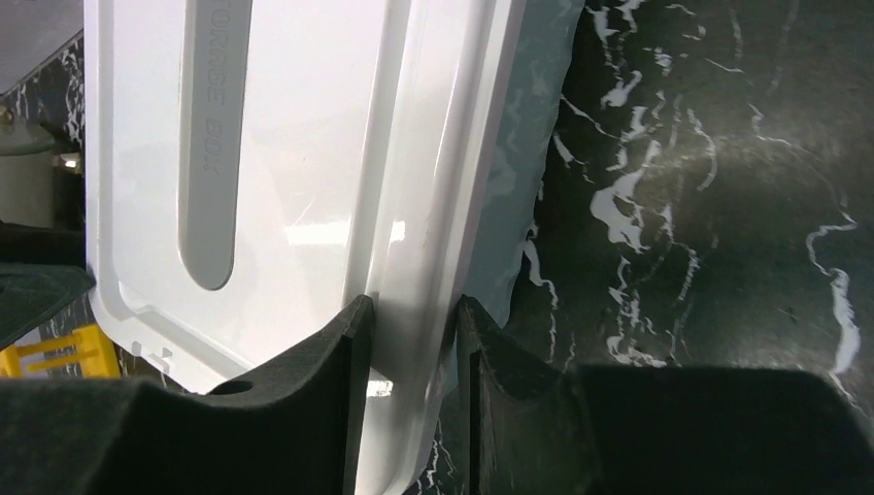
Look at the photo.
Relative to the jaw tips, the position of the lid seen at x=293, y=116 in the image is higher.
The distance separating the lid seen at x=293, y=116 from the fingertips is 87 mm.
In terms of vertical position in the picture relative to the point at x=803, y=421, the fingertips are further up.
